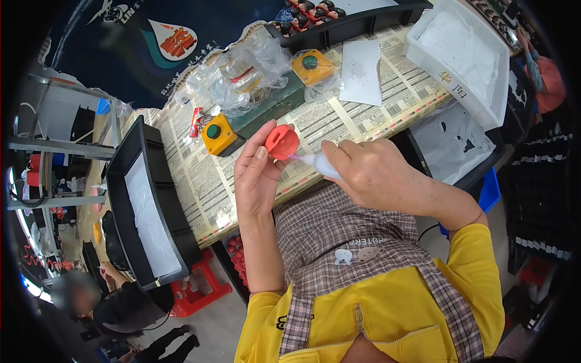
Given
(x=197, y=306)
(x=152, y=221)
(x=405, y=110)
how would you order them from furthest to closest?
(x=197, y=306)
(x=152, y=221)
(x=405, y=110)

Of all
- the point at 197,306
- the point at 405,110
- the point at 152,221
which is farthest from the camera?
the point at 197,306

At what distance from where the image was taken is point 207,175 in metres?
0.415

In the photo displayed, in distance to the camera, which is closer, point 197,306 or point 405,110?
point 405,110

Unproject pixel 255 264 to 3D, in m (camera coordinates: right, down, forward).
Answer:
(-0.076, 0.157, 0.325)

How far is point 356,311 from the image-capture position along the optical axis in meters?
0.197

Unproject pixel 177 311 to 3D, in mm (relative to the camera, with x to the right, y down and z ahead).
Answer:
(-780, 865, 828)

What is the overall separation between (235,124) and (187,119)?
219 mm

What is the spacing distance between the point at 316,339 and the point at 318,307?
57 mm

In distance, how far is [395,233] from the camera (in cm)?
42.4

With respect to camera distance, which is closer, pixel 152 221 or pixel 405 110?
pixel 405 110

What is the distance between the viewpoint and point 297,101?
357mm

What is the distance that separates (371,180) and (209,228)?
1.266ft

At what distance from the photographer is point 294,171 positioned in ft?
1.219

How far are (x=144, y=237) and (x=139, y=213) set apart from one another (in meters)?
0.085

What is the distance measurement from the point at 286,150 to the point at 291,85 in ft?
0.456

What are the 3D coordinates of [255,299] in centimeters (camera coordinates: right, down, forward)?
(-8.0, 23.7, 31.5)

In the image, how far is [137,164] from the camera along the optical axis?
0.481 m

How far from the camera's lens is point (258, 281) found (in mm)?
334

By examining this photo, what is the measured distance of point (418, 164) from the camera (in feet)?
1.484

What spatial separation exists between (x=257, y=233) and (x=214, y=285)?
47.91 inches

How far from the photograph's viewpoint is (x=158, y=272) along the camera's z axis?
0.449 meters
